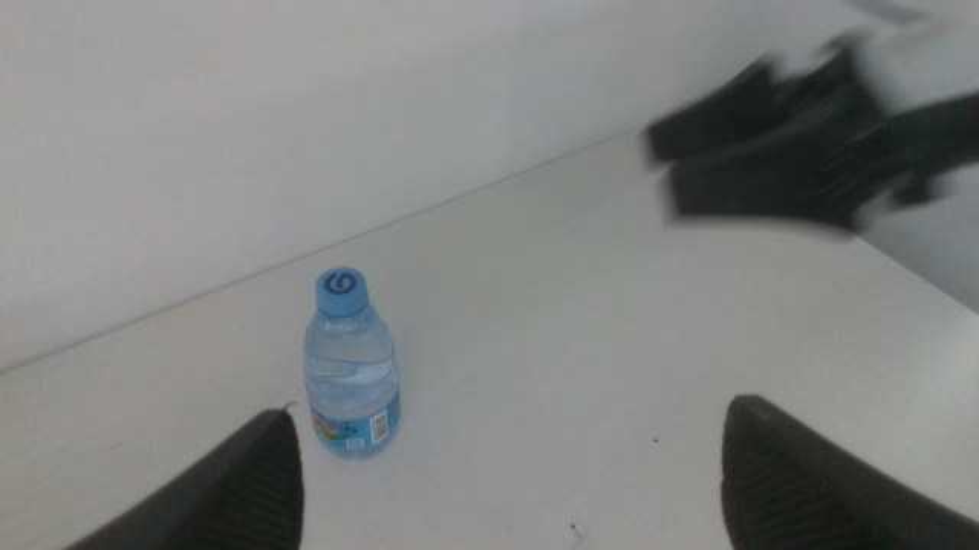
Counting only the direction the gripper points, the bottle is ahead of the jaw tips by 12.1 inches.
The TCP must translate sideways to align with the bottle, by 3.7 inches to the left.
